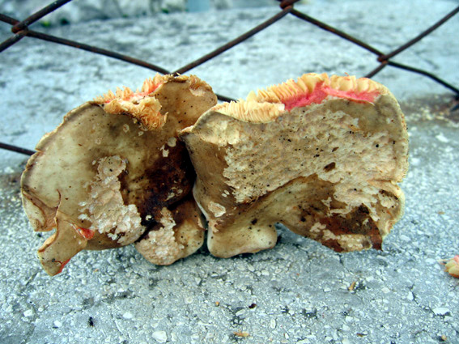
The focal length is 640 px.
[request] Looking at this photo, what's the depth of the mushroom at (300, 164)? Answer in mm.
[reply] Approx. 284 mm.
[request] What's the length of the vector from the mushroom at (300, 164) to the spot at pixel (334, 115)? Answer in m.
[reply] Approx. 0.030 m.
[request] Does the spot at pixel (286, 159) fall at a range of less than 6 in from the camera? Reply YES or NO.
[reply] NO.
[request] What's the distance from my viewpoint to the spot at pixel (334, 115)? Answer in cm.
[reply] Approx. 26.5 cm.
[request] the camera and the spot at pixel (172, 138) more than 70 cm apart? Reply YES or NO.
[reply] NO.
